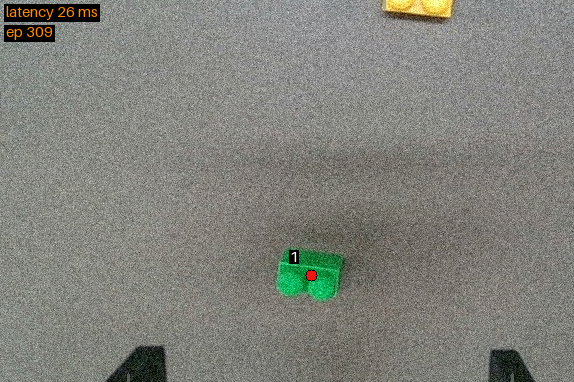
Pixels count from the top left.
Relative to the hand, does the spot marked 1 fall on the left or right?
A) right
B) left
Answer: B)
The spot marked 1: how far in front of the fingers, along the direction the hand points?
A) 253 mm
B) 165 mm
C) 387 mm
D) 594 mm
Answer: C)
